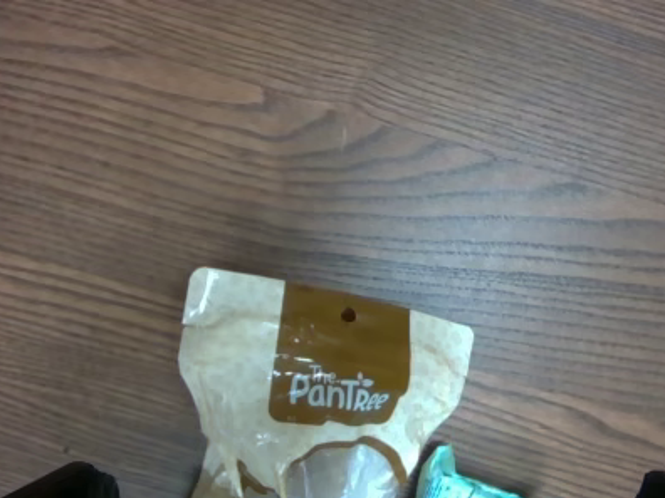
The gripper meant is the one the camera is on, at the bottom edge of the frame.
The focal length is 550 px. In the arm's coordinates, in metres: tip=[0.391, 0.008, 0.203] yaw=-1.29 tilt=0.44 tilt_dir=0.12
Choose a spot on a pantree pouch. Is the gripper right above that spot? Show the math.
Pantree pouch: pixel (324, 371)
Going straight down, the gripper lands at: (341, 369)
Error right in the picture ≈ -0.008 m
Error up in the picture ≈ -0.001 m
Picture right, in the arm's axes = (cos(yaw), sin(yaw)) = (cos(-1.29), sin(-1.29)) = (0.277, -0.961)
Picture up, in the arm's axes = (-sin(yaw), cos(yaw)) = (0.961, 0.277)
Move = error right × picture right + error up × picture up = -0.008 × (0.277, -0.961) + (-0.001) × (0.961, 0.277) = (-0.003, 0.007) m
Goal = tip + move = (0.391, 0.008) + (-0.003, 0.007) = (0.388, 0.015) m
Length of the move = √((-0.003)² + 0.007²) = 0.008 m
Lined up (within 0.02 m)? 0.008 < 0.02, so yes
